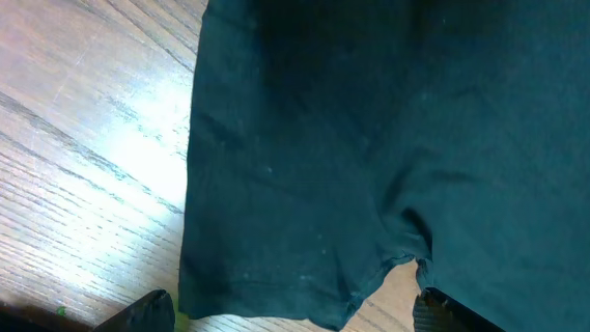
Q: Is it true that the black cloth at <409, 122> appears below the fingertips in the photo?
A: No
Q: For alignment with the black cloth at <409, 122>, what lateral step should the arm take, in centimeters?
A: Right 6.7 cm
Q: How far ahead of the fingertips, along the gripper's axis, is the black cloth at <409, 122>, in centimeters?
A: 12.2 cm
